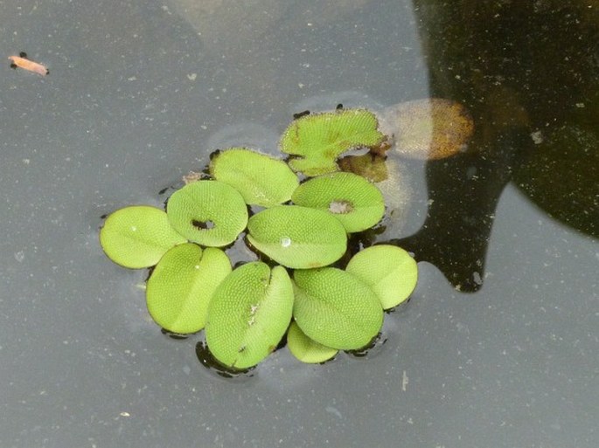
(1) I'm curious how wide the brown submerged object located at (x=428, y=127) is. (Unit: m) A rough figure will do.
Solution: 0.01 meters
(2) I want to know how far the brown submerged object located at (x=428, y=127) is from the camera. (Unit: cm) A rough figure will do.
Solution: 16 centimeters
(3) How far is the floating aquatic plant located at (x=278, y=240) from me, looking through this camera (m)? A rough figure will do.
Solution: 0.15 meters
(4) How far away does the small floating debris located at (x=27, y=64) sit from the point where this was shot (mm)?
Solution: 160 millimeters
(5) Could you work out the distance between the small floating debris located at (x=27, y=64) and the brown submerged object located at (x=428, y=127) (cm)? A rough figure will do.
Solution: 7 centimeters
